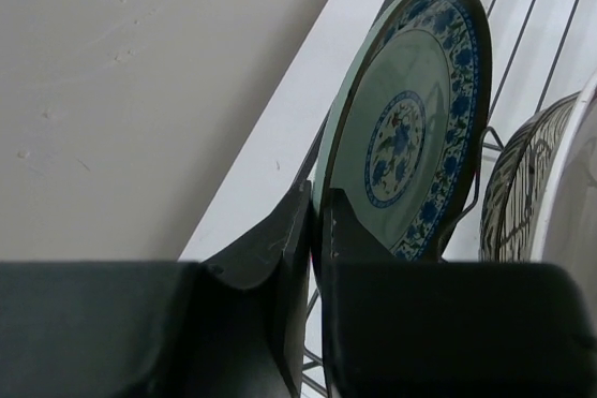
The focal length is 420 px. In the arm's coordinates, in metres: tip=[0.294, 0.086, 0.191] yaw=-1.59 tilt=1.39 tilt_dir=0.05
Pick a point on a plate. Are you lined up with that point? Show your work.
Plate: at (406, 121)
Going straight down, the gripper lands at: (411, 284)
Error right in the picture ≈ 0.027 m
Error up in the picture ≈ 0.047 m
Picture right, in the arm's axes = (cos(yaw), sin(yaw)) = (cos(-1.59), sin(-1.59)) = (-0.019, -1.000)
Picture up, in the arm's axes = (-sin(yaw), cos(yaw)) = (1.000, -0.019)
Move = error right × picture right + error up × picture up = 0.027 × (-0.019, -1.000) + 0.047 × (1.000, -0.019) = (0.046, -0.028) m
Target = tip + move = (0.294, 0.086) + (0.046, -0.028) = (0.340, 0.058) m
Distance to move = √(0.046² + (-0.028)²) = 0.054 m
Lined up (within 0.02 m)? 0.054 ≥ 0.02, so no
